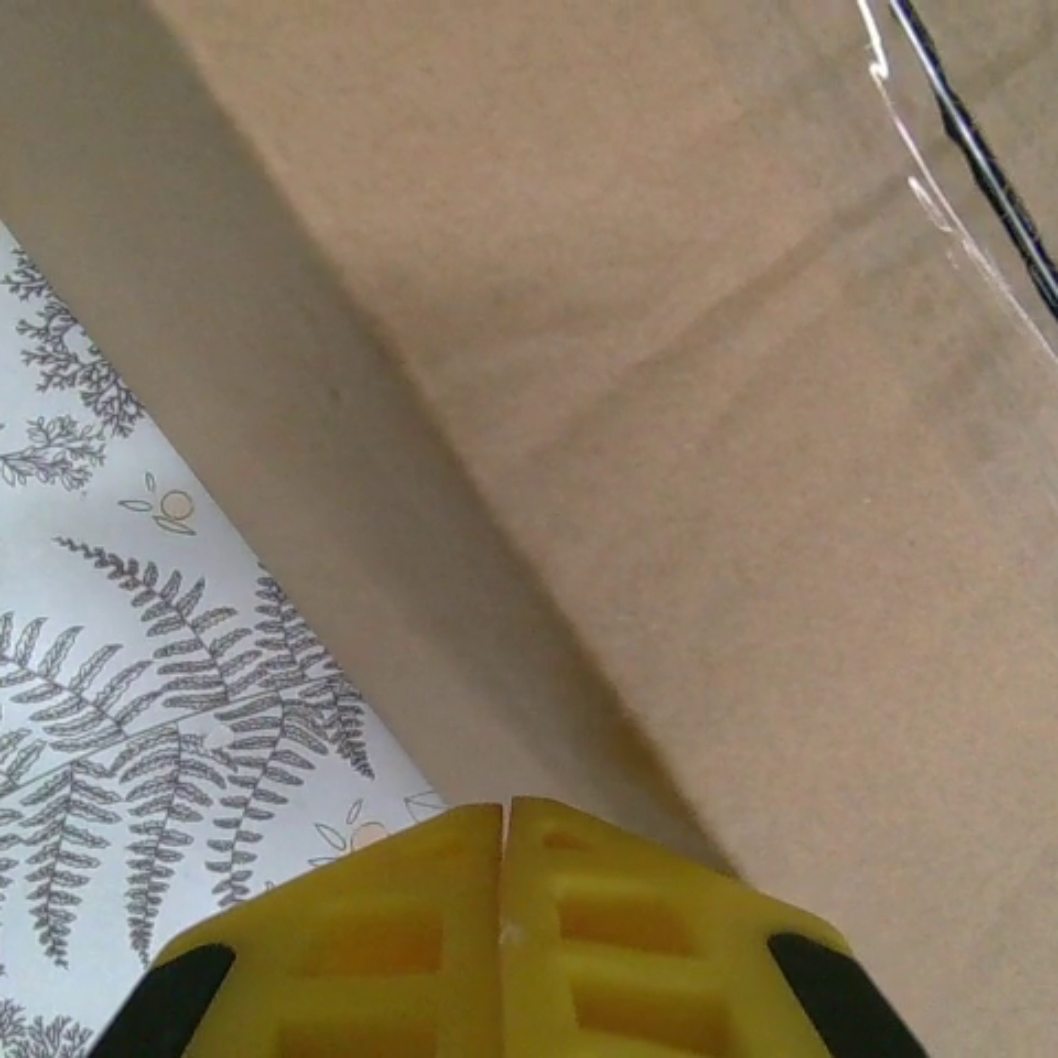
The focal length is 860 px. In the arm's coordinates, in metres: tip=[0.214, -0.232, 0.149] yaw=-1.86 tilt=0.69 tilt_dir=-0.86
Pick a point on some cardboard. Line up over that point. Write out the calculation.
Cardboard: at (560, 329)
Spot straight below the gripper: (276, 725)
Offset right in the picture ~ -0.006 m (measured in the arm's xy plane; from this camera angle, the point appears right of the landing spot)
Offset up in the picture ~ 0.048 m
Picture right, in the arm's axes = (cos(yaw), sin(yaw)) = (cos(-1.86), sin(-1.86)) = (-0.285, -0.958)
Picture up, in the arm's axes = (-sin(yaw), cos(yaw)) = (0.958, -0.285)
Move = offset right * picture right + offset up * picture up = -0.006 * (-0.285, -0.958) + 0.048 * (0.958, -0.285) = (0.048, -0.008) m
Target = tip + move = (0.214, -0.232) + (0.048, -0.008) = (0.262, -0.240) m
Length of the move = sqrt(0.048**2 + (-0.008)**2) = 0.049 m
Already lined up (within 0.02 m)? 0.049 >= 0.02, so no
